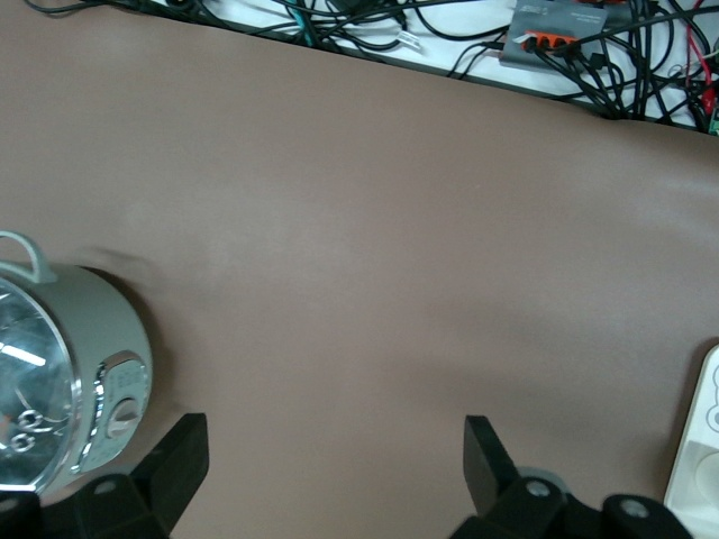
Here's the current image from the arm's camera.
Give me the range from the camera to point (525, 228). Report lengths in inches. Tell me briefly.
About 19.3 in from the camera.
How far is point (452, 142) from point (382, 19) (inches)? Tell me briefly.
My estimate is 6.6 in.
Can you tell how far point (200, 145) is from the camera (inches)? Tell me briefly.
Looks like 20.4 in.
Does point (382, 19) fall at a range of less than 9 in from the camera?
No.
